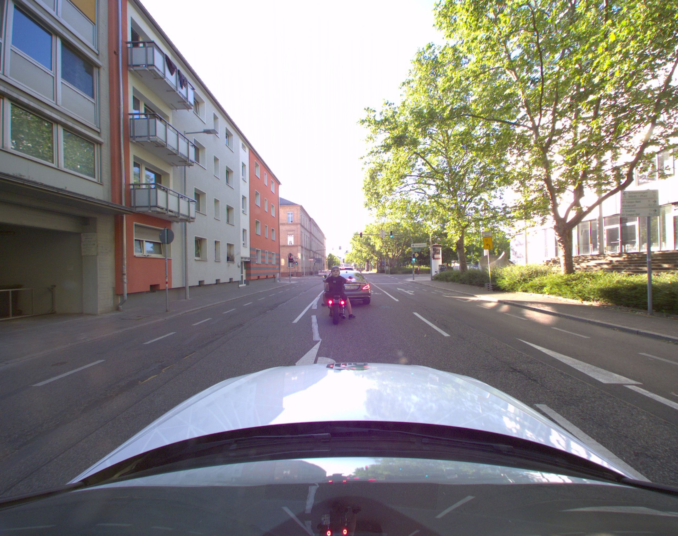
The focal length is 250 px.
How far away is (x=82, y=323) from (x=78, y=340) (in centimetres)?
224

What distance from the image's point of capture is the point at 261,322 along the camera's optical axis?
24.9ft

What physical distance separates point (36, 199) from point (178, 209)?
174 inches

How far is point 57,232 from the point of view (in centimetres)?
904

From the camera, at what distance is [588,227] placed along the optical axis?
24.4 m

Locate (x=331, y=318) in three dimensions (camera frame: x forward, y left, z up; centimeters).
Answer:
(690, 33, -140)

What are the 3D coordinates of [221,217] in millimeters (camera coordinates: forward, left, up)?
(17242, 8332, 3285)

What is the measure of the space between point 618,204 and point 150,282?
16.8 meters

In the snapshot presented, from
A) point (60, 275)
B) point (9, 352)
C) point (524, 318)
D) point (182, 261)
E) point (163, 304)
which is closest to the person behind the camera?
point (9, 352)

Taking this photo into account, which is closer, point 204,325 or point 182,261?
point 204,325

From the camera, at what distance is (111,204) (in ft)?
27.7

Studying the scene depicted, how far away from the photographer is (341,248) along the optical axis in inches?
2049

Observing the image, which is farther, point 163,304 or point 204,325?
point 163,304

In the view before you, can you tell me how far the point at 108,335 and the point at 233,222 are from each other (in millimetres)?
13732

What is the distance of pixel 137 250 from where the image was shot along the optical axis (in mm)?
10822

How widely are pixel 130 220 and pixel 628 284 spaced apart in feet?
59.0

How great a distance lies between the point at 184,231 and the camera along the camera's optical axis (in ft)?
43.4

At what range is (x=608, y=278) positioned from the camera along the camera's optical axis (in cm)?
901

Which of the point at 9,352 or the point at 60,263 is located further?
the point at 60,263

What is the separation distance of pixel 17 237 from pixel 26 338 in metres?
5.89

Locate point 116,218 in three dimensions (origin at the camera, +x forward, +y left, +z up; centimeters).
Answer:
(948, 850, 178)

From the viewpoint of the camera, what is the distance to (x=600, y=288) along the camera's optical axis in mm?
8851

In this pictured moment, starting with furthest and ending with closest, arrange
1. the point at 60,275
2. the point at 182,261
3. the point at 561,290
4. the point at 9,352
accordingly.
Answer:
1. the point at 182,261
2. the point at 561,290
3. the point at 60,275
4. the point at 9,352
